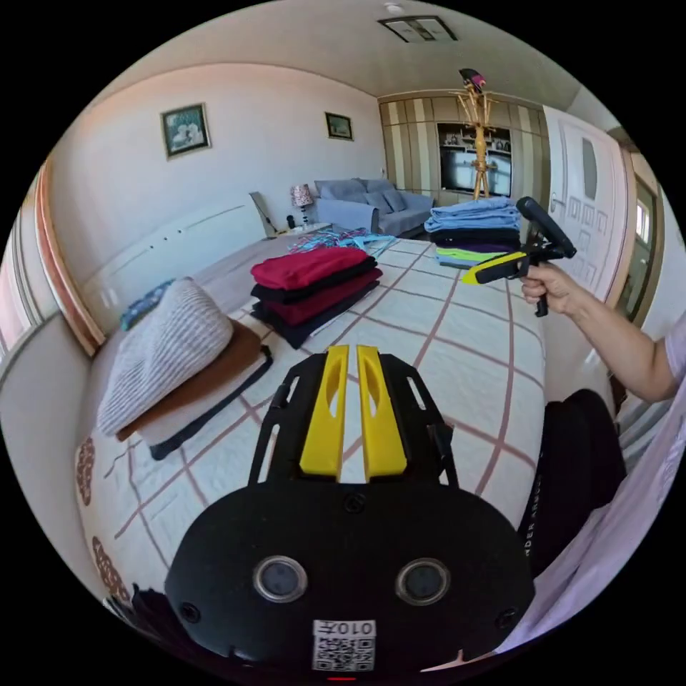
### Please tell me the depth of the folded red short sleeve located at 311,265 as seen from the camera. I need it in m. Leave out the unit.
0.473

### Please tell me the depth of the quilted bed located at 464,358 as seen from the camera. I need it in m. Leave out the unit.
0.378

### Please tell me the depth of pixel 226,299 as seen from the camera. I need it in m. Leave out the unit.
0.812

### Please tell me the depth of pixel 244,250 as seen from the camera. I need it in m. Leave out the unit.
1.583

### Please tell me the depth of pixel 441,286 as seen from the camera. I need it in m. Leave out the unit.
0.601

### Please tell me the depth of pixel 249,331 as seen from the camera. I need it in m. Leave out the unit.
0.379

